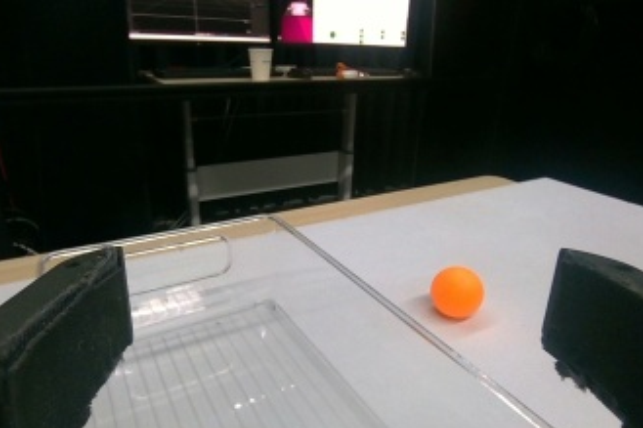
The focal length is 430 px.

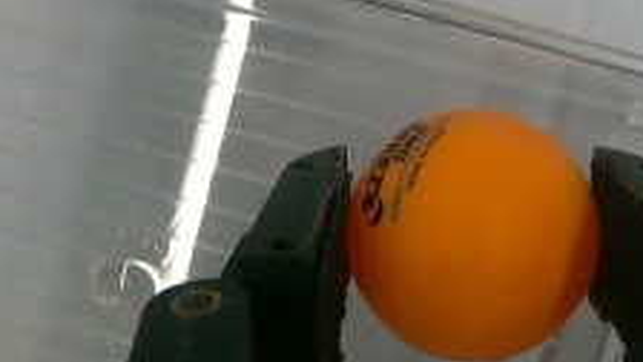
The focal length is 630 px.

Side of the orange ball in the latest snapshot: right.
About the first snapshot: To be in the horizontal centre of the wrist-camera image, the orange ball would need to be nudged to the left.
